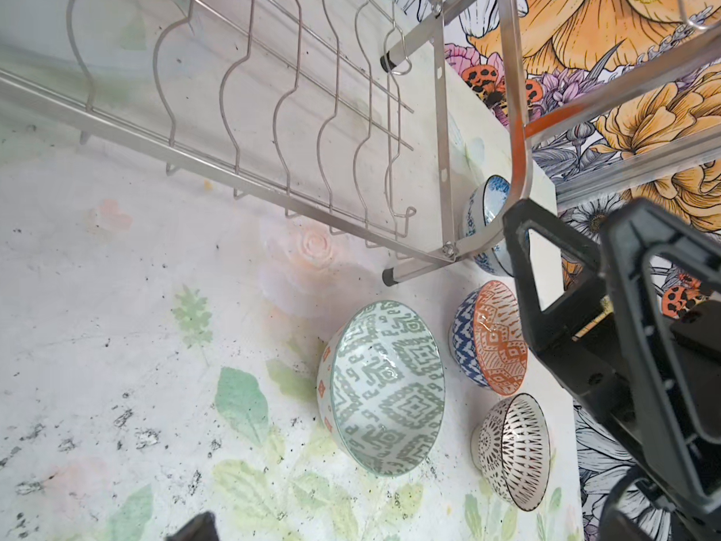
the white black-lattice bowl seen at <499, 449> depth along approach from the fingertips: 22.4 cm
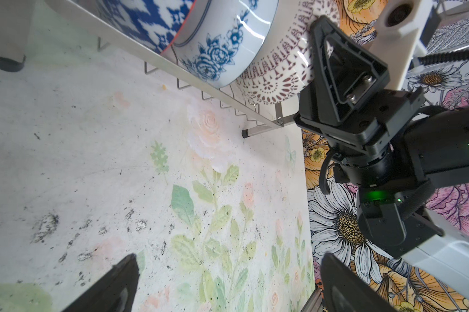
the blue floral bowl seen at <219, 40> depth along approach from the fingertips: 10.2 cm
